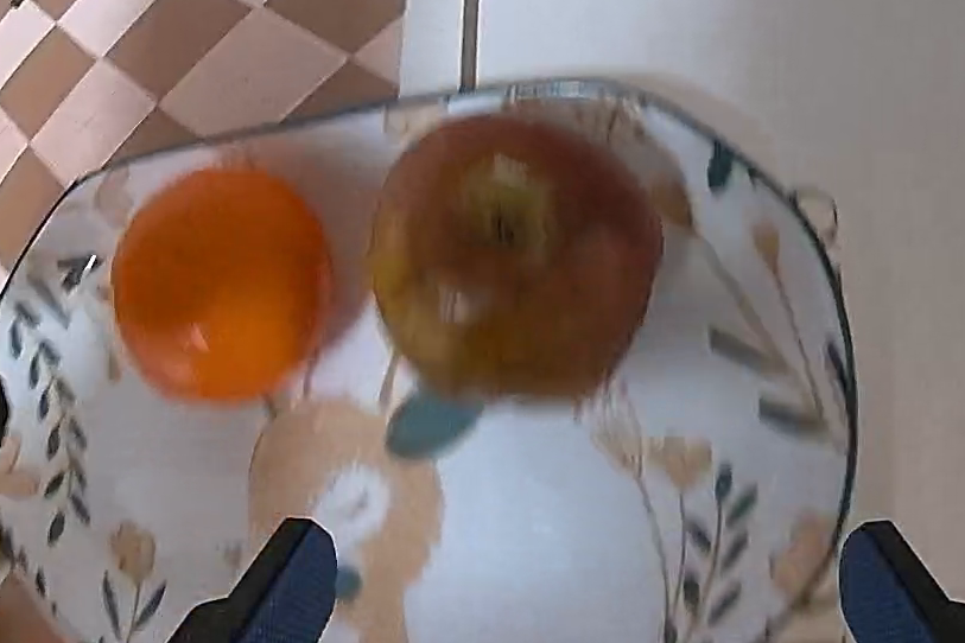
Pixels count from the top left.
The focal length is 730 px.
Locate a white counter with one point. Don't guess: give missing if it isn't shown.
(946, 262)

Where along the depth axis is the floral plate @ (567, 593), counting from the camera in centimeters? A rough figure will do. Don't guess: give missing if it isn't shown.
~18 centimetres

Check whether the camera can see a red-yellow apple.
yep

